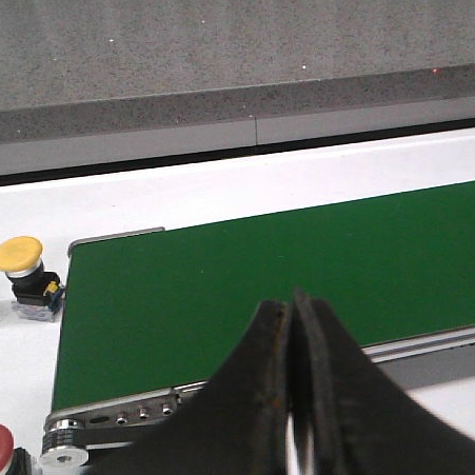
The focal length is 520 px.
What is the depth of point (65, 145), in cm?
59.0
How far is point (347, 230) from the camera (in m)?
0.441
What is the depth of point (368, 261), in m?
0.414
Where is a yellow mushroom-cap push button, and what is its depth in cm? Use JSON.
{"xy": [37, 289], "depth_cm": 43.8}
